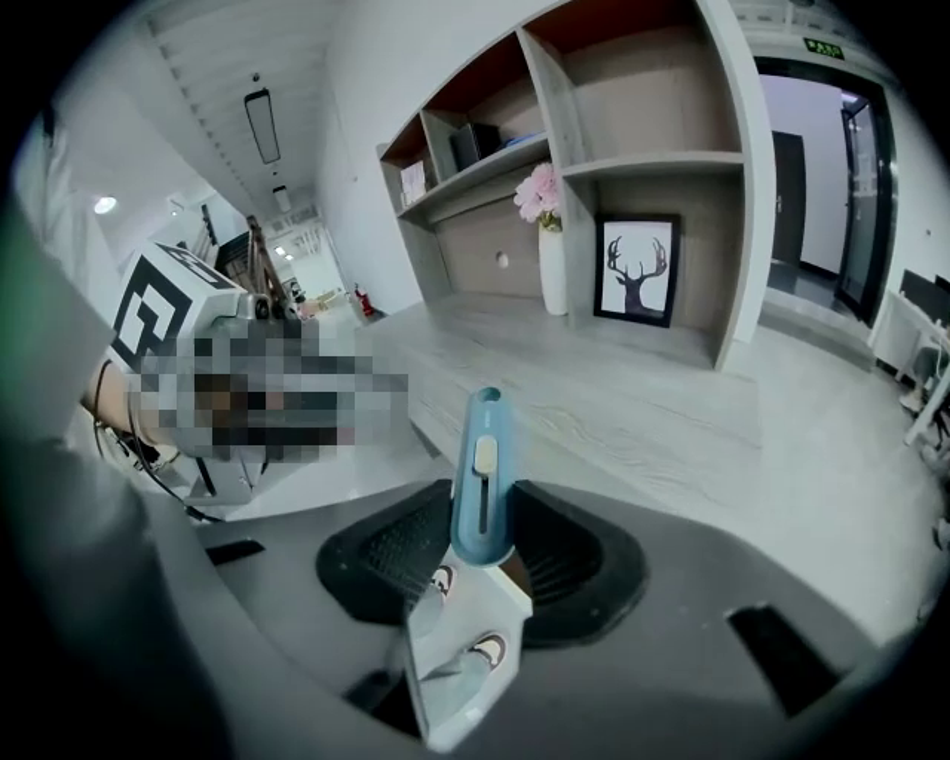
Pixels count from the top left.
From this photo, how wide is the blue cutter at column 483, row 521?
2.9 cm

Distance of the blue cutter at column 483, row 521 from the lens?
9.8 cm

